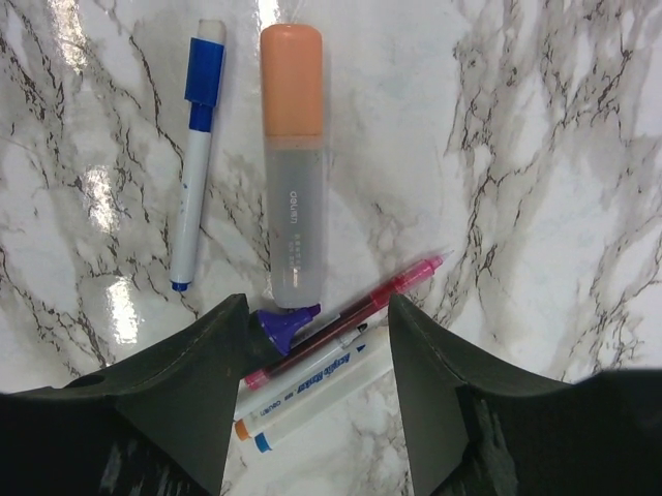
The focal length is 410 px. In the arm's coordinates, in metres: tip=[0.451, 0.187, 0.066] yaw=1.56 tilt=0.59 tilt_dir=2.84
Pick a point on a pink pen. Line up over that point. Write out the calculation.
Pink pen: at (421, 271)
Spot straight below the gripper: (304, 270)
Error right in the picture ≈ 0.059 m
Error up in the picture ≈ -0.007 m
Picture right, in the arm's axes = (cos(yaw), sin(yaw)) = (cos(1.56), sin(1.56)) = (0.011, 1.000)
Picture up, in the arm's axes = (-sin(yaw), cos(yaw)) = (-1.000, 0.011)
Move = error right × picture right + error up × picture up = 0.059 × (0.011, 1.000) + (-0.007) × (-1.000, 0.011) = (0.008, 0.059) m
Goal = tip + move = (0.451, 0.187) + (0.008, 0.059) = (0.459, 0.246) m
Length of the move = √(0.008² + 0.059²) = 0.060 m
Lined up already (within 0.02 m)? 0.060 ≥ 0.02, so no
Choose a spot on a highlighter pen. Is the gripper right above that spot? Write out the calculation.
Highlighter pen: at (291, 47)
Spot straight below the gripper: (304, 270)
Error right in the picture ≈ -0.003 m
Error up in the picture ≈ 0.091 m
Picture right, in the arm's axes = (cos(yaw), sin(yaw)) = (cos(1.56), sin(1.56)) = (0.011, 1.000)
Picture up, in the arm's axes = (-sin(yaw), cos(yaw)) = (-1.000, 0.011)
Move = error right × picture right + error up × picture up = -0.003 × (0.011, 1.000) + 0.091 × (-1.000, 0.011) = (-0.091, -0.002) m
Goal = tip + move = (0.451, 0.187) + (-0.091, -0.002) = (0.360, 0.185) m
Length of the move = √((-0.091)² + (-0.002)²) = 0.091 m
Lined up (within 0.02 m)? 0.091 ≥ 0.02, so no
